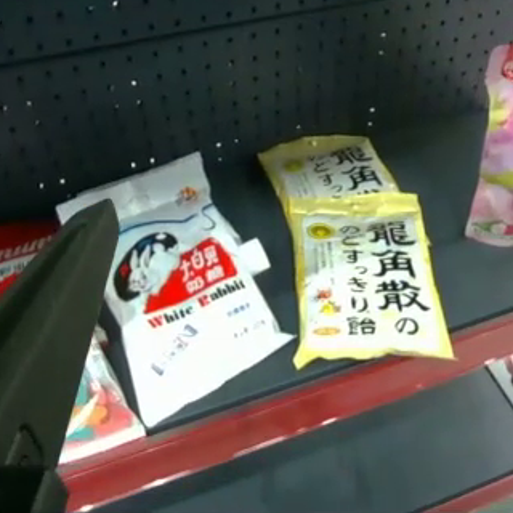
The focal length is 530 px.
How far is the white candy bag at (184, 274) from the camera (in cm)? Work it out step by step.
Physical span ≈ 12.1 cm
Endpoints: (112, 311), (240, 247)
Span in the image = √((240 - 112)² + (311 - 247)²) = 143 px
Depth = focal length · physical span / span in the image = 530 · 12.1 / 143 = 44.8 cm
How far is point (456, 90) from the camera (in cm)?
64.3
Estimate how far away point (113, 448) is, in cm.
38.8
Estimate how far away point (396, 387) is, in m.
0.45
